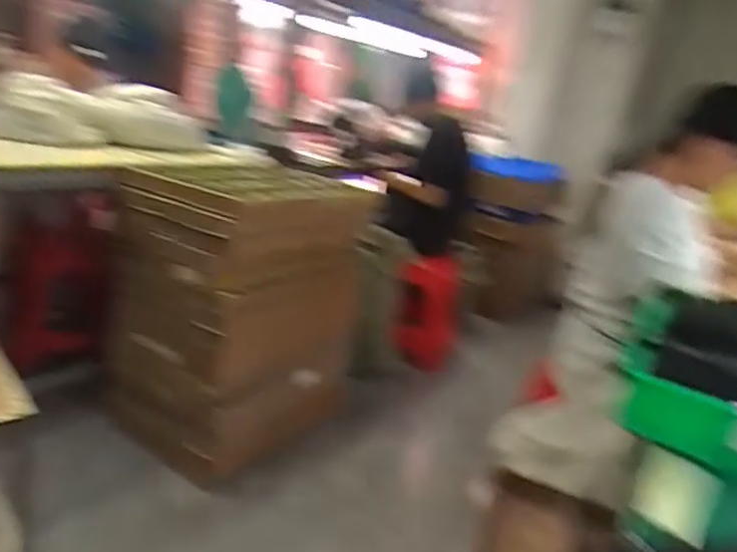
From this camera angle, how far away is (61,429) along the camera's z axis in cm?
165.3

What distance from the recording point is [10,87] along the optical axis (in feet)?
5.060

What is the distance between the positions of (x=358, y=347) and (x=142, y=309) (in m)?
0.801

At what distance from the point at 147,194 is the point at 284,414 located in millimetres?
767

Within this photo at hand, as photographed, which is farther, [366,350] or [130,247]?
[366,350]

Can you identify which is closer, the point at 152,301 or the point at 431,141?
the point at 152,301

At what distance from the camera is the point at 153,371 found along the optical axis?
1.633 meters

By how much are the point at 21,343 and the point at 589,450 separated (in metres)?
1.871

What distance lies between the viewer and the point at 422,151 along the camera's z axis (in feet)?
9.138

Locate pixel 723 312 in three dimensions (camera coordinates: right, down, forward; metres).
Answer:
(0.596, 0.061, 1.023)

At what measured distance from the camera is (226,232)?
1396mm

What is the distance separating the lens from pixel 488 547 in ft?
3.453

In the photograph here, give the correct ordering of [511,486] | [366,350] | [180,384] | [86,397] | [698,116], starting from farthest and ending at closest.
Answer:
[366,350], [86,397], [180,384], [698,116], [511,486]

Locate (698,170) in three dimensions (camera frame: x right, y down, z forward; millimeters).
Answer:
(806, -258, 1485)

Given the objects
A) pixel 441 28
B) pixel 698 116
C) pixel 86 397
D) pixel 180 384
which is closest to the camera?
pixel 698 116

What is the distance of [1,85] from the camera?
1548 mm

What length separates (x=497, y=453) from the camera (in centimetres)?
150.2

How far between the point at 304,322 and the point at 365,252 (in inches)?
14.21

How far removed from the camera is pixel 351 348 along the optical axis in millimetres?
2087

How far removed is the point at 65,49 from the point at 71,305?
0.896 metres

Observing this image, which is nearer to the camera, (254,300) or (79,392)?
(254,300)

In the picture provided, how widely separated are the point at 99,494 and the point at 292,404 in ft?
1.929

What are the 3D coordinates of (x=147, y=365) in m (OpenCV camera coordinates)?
(-0.637, 0.256, 1.644)
